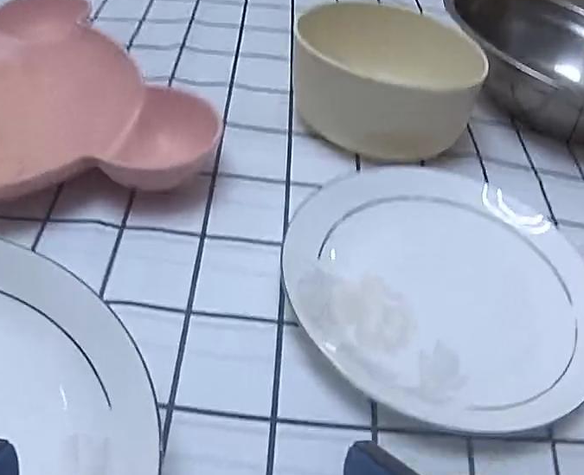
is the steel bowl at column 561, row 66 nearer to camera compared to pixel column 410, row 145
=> no
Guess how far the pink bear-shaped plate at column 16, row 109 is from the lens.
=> The camera is 356 mm from the pink bear-shaped plate at column 16, row 109.
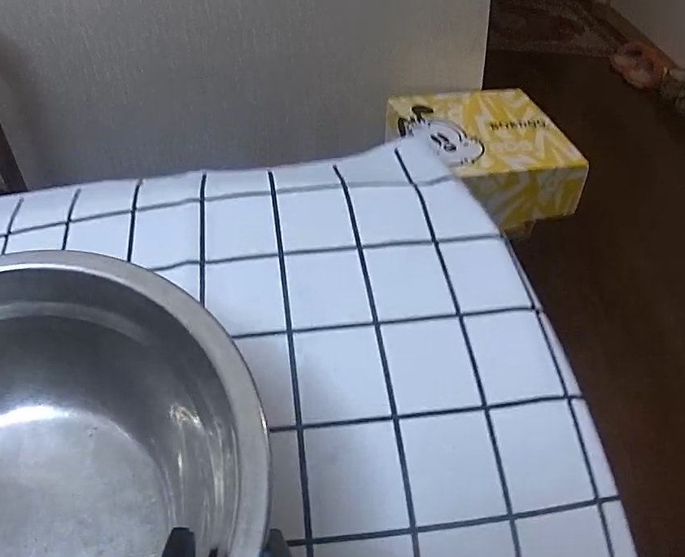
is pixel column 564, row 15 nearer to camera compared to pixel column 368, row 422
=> no
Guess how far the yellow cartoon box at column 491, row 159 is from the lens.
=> The camera is 920 mm from the yellow cartoon box at column 491, row 159.
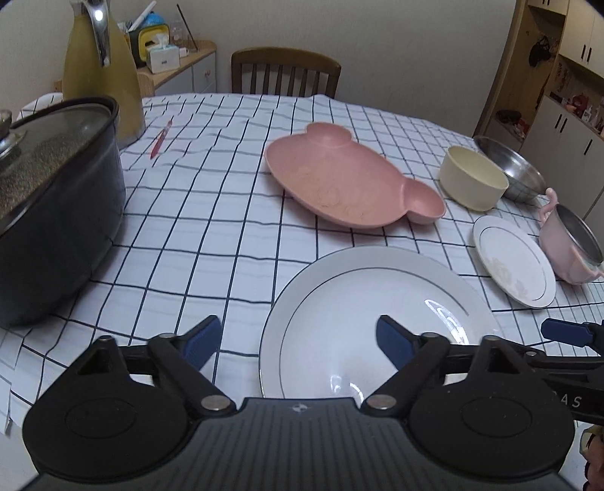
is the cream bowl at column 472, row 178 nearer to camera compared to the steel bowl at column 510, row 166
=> yes
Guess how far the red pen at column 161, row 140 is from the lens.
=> The camera is 394 mm from the red pen at column 161, row 140.
